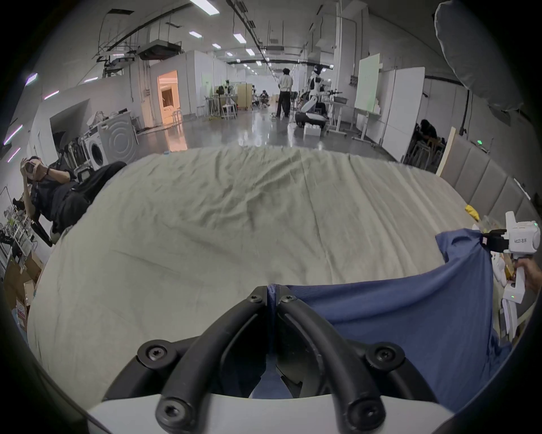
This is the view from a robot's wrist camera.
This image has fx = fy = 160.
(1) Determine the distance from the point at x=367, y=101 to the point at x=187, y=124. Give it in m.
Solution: 5.26 meters.
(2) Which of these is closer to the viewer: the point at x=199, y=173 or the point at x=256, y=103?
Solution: The point at x=199, y=173.
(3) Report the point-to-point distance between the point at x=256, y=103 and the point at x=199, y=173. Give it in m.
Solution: 6.78 meters.
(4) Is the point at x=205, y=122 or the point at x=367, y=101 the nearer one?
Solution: The point at x=367, y=101.
